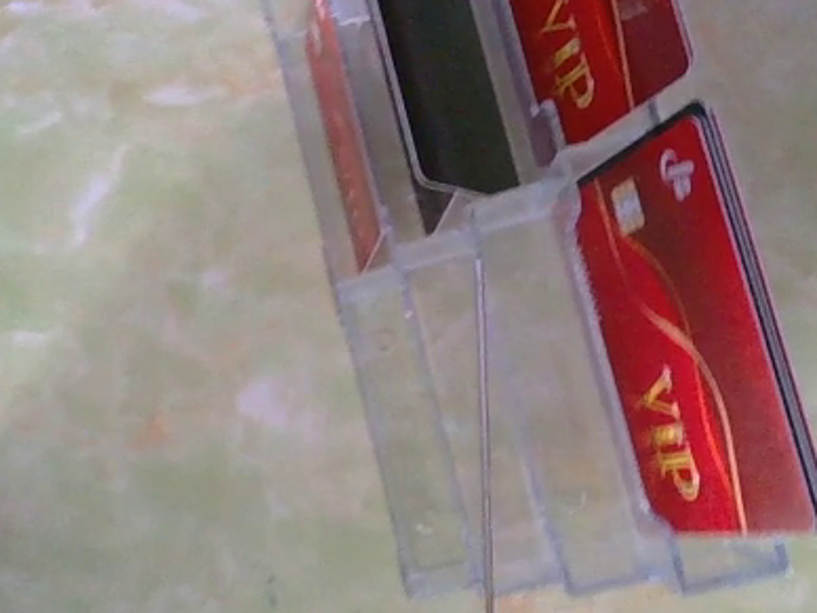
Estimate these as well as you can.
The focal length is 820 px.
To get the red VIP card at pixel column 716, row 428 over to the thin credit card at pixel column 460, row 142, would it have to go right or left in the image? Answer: Left.
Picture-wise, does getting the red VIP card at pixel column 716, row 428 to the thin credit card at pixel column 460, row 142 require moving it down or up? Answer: Up.
